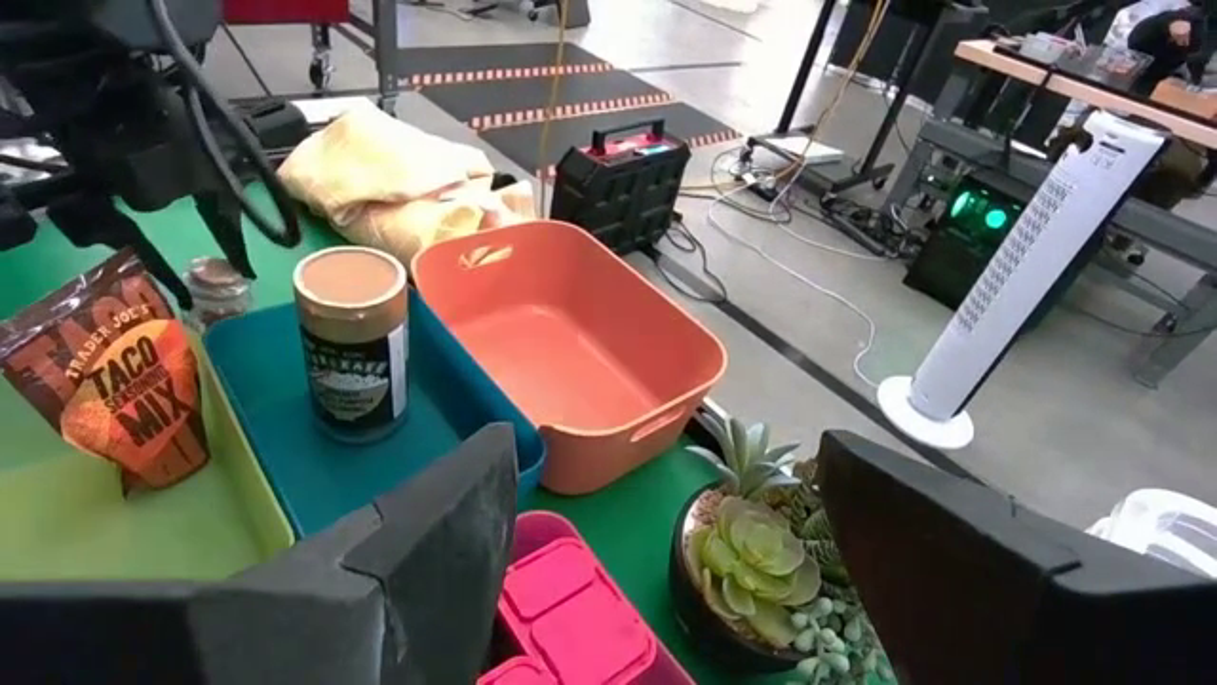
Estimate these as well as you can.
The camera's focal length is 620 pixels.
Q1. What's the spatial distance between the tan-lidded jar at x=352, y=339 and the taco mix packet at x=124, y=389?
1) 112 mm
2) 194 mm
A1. 1

